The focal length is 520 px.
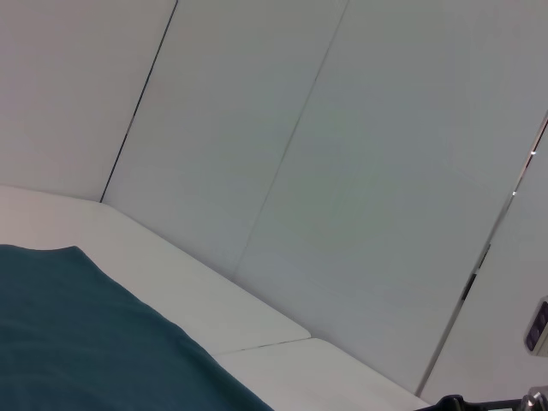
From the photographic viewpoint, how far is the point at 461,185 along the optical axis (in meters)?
0.805

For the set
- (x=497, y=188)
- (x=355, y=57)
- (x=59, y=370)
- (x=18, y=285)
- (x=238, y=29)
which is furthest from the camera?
(x=238, y=29)

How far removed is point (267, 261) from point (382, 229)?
226mm

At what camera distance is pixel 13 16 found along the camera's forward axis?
34.24 inches

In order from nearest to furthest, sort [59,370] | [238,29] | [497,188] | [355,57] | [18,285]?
[59,370] → [18,285] → [497,188] → [355,57] → [238,29]

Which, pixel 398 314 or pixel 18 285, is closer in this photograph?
pixel 18 285

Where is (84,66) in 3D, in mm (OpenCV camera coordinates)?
(-354, -275, 1012)

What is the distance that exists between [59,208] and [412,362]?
675 mm

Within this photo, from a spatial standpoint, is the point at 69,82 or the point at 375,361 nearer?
the point at 375,361

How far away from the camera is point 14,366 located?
442 millimetres

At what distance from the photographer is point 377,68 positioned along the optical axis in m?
0.890

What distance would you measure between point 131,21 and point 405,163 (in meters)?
0.617

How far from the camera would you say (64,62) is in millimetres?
975

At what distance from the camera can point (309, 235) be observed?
3.041 ft

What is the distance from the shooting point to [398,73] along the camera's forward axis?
871 mm

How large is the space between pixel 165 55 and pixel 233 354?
0.723 metres

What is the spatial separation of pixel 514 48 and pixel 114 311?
2.224 feet

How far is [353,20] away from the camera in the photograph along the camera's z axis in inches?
36.19

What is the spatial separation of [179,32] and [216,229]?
0.436 meters

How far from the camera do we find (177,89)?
1108 millimetres

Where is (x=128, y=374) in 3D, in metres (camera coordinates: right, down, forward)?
(-0.134, 0.158, 0.501)

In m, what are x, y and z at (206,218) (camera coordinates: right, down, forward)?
(-0.123, 0.019, 1.045)
